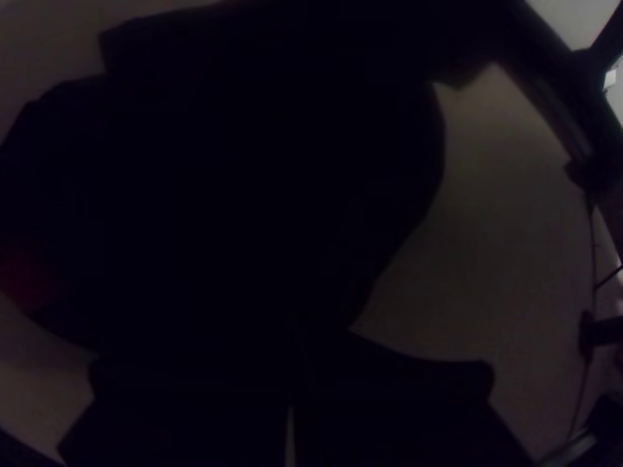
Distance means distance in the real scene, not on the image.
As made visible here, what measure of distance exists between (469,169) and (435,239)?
69 millimetres

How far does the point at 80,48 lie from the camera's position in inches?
4.60

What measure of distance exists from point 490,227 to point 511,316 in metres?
0.06

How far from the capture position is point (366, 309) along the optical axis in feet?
0.39

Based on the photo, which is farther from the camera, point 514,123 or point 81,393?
point 514,123

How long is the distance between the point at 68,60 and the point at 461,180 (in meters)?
0.26

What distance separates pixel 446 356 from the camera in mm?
132

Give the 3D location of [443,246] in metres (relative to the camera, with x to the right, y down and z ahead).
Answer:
(0.072, 0.006, 0.151)

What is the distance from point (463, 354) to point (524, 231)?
0.12 meters

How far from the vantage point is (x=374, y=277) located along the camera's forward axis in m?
0.12

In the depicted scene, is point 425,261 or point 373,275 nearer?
point 373,275

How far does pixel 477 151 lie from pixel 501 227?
0.06 metres

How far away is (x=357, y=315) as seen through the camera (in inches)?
4.50

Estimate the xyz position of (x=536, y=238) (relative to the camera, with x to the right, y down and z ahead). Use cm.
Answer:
(18.2, 0.3, 19.0)

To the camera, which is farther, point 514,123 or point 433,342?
point 514,123

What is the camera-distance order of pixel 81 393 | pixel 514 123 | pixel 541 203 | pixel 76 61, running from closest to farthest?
pixel 81 393 → pixel 76 61 → pixel 541 203 → pixel 514 123

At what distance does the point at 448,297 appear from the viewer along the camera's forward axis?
0.14 meters

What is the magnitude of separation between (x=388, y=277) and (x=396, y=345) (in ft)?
0.10

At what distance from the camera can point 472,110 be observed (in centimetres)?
20.7

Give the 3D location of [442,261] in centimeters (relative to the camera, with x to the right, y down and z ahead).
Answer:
(7.0, 1.5, 14.7)

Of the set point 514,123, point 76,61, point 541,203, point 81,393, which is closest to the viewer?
point 81,393

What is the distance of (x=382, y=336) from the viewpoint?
0.405 feet

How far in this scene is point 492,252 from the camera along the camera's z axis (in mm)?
164
